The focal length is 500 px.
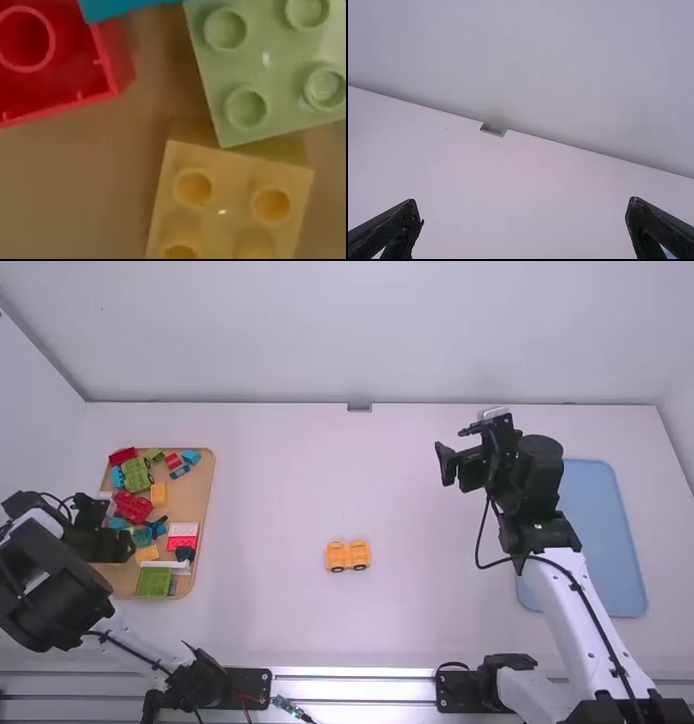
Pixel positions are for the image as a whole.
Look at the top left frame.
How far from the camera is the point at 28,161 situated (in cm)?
13.2

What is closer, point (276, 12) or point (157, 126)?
point (276, 12)

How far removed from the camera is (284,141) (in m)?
0.119

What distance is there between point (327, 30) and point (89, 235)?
0.262 ft

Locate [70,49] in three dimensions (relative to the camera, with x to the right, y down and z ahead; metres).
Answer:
(-0.021, -0.017, 0.107)

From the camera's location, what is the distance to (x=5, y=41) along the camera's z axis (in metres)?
0.105

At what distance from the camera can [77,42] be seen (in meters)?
0.108

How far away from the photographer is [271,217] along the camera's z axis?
0.357 feet

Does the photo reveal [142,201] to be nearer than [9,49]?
No

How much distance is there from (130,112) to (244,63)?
36 millimetres

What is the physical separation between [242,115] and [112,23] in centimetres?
3.5

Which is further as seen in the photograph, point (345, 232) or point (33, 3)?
point (345, 232)

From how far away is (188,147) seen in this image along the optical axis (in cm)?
10.8

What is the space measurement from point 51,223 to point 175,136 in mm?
46

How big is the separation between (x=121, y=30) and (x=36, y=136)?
0.116 ft

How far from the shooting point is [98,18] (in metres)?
0.092

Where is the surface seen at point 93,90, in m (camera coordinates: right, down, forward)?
(-0.016, -0.008, 0.105)

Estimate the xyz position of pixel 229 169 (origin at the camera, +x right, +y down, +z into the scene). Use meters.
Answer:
(0.012, 0.008, 0.108)

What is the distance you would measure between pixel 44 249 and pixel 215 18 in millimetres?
78

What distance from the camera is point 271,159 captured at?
0.352ft

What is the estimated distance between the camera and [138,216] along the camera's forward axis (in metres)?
0.132
